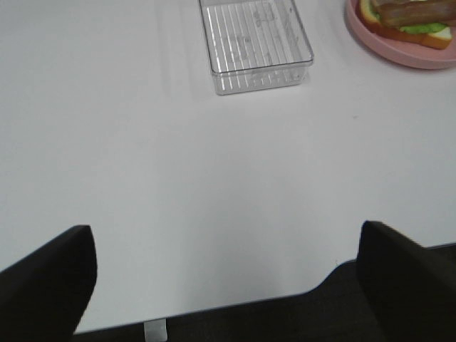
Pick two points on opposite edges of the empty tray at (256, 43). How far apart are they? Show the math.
Physical size ≈ 14.1 cm
Opposite edges: (208, 48), (305, 34)
Size in pixels = √((305 - 208)² + (48 - 34)²) = 98 px
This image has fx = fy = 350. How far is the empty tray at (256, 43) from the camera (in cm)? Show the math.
Depth = focal length · physical size / size in pixels = 350 · 14.1 / 98 = 50.4 cm
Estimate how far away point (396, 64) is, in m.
0.508
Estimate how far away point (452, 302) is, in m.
0.076
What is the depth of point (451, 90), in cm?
48.7
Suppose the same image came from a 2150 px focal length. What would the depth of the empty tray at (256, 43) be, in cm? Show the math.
Depth = focal length · physical size / size in pixels = 2150 · 14.1 / 98 = 309.3 cm
